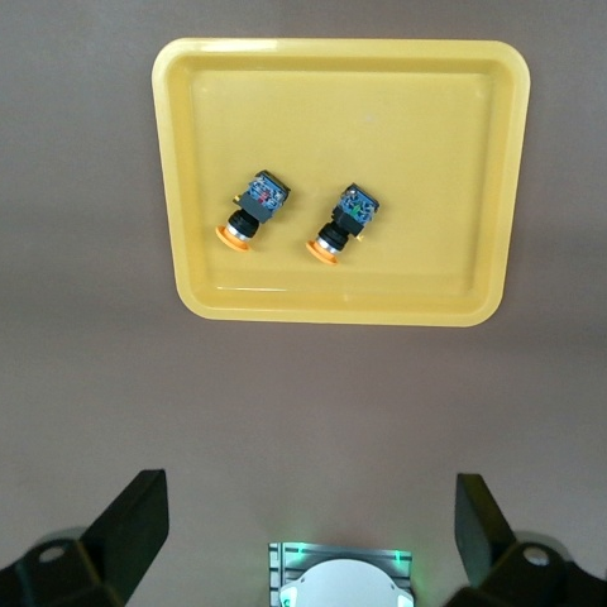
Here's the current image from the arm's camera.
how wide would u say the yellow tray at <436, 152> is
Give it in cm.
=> That'd be about 33.5cm.
